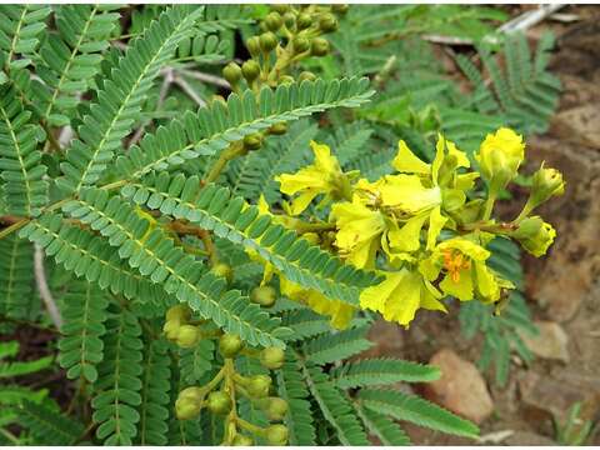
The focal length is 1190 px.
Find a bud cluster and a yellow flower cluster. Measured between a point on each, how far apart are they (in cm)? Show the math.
Bud cluster: pixel (234, 389), depth ≈ 46.9 cm
Yellow flower cluster: pixel (419, 224), depth ≈ 43.0 cm
Gap in the image plane ≈ 9.5 cm
Depth gap = 46.9 - 43.0 = 3.9 cm
Distance = sqrt(gap in the image plane^2 + depth gap^2) = sqrt(9.5^2 + 3.9^2) = 10.3 cm
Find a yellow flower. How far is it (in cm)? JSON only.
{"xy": [401, 296], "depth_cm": 44.1}
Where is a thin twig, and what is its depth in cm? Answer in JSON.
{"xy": [44, 288], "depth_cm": 63.9}
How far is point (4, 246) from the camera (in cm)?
58.6
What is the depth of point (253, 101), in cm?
46.1
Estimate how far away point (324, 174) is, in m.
0.463
